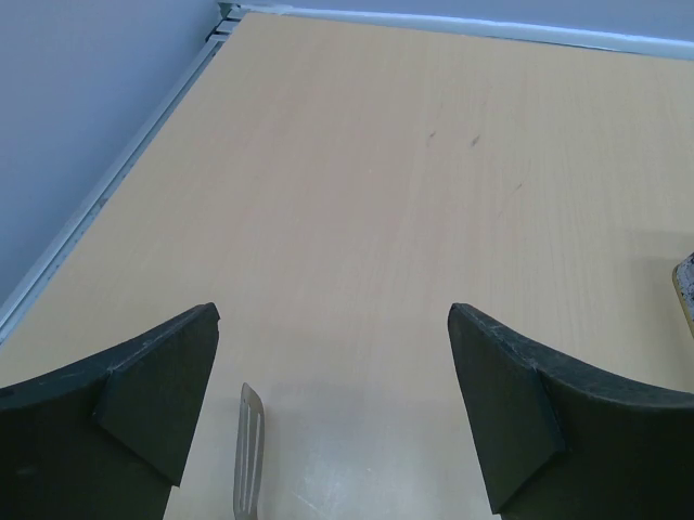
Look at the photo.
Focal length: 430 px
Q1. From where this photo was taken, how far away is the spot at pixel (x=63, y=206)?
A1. 0.330 m

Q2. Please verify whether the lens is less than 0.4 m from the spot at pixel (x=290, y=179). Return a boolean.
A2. true

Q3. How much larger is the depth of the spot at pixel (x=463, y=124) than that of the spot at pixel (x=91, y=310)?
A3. 0.086 m

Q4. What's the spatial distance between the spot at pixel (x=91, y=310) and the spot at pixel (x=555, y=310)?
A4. 0.277 m

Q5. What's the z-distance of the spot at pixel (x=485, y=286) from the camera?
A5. 0.257 m

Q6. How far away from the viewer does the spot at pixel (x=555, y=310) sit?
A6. 0.247 m

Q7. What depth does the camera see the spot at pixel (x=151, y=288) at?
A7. 0.262 m

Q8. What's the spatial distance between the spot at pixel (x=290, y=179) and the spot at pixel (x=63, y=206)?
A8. 0.183 m

